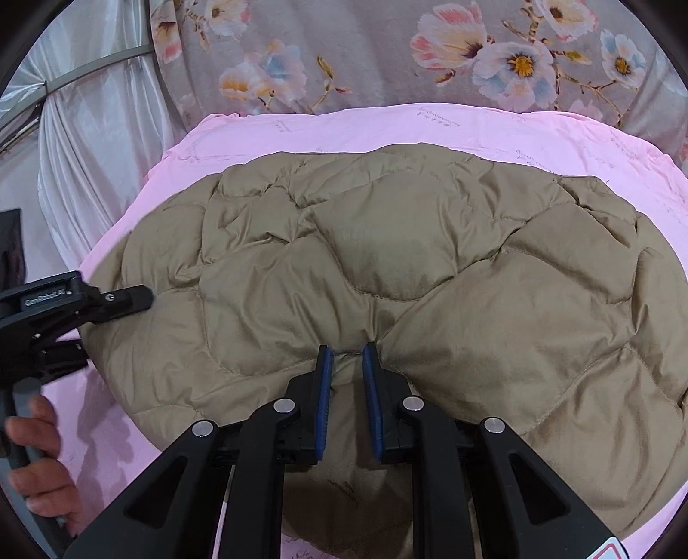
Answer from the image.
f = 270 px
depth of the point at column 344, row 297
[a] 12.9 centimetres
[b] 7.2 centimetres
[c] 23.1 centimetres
a
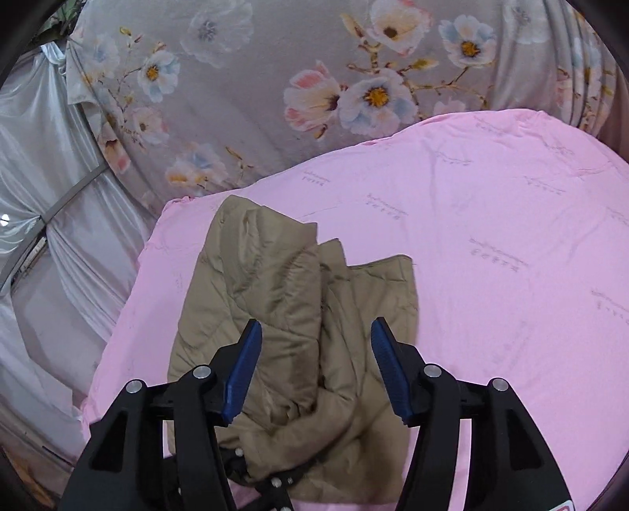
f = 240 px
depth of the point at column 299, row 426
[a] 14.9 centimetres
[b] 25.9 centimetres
a
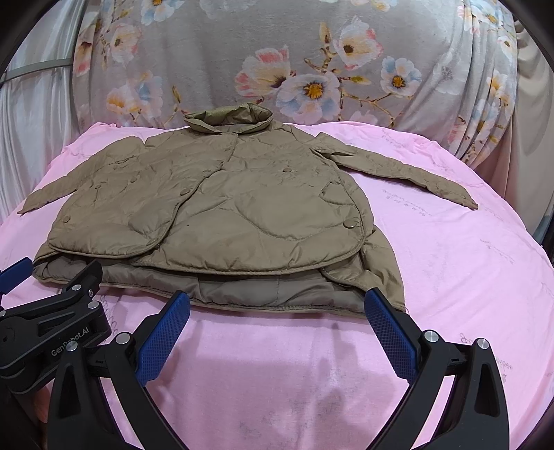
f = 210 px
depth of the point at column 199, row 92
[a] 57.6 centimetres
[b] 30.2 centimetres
a
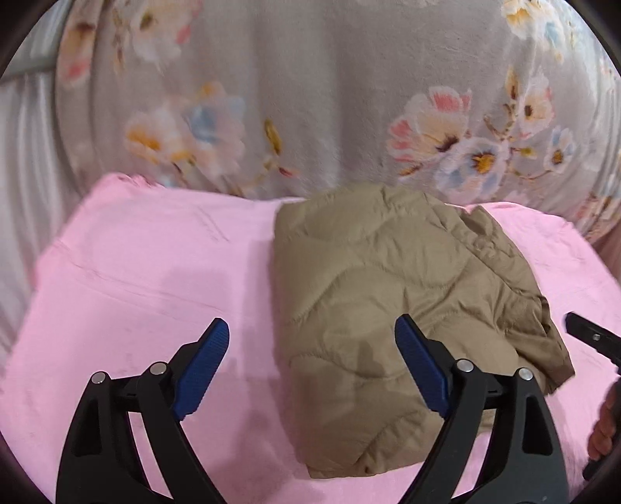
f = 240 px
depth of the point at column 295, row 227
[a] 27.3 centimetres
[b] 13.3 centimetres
a
